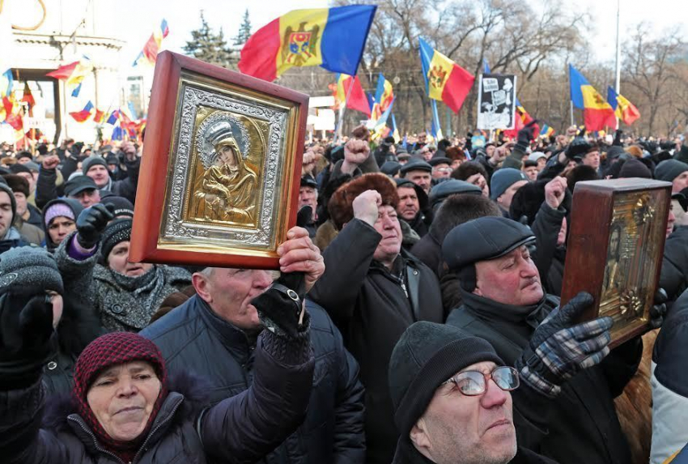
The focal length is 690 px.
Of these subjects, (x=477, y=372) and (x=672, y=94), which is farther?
(x=672, y=94)

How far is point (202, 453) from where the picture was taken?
2.05 metres

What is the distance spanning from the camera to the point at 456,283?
373cm

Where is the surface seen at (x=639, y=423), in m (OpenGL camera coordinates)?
(1.22, -0.79, -2.84)

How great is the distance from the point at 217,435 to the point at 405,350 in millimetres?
621

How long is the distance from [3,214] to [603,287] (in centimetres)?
383

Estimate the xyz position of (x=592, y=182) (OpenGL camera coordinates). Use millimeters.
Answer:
(864, 171, -2395)

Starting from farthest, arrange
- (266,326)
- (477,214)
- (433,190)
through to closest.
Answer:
1. (433,190)
2. (477,214)
3. (266,326)

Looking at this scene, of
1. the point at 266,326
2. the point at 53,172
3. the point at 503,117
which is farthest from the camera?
the point at 503,117

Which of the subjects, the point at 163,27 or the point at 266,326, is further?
the point at 163,27

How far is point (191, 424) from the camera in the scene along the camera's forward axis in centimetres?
209

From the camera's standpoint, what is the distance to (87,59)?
16.9 m

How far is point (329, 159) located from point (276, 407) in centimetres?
963

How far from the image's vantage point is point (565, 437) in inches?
97.6

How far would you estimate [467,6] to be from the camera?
38312 millimetres

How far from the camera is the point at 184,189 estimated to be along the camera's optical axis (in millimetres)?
1785

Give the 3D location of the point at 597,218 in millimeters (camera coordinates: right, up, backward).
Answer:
(848, 46, -2305)

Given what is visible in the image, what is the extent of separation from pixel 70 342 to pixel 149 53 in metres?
13.7

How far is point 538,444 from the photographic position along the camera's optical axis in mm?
2430

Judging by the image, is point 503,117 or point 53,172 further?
point 503,117

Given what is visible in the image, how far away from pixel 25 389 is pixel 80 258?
138 cm

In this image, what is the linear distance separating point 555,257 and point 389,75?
34411 mm

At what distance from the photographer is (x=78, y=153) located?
48.4 feet
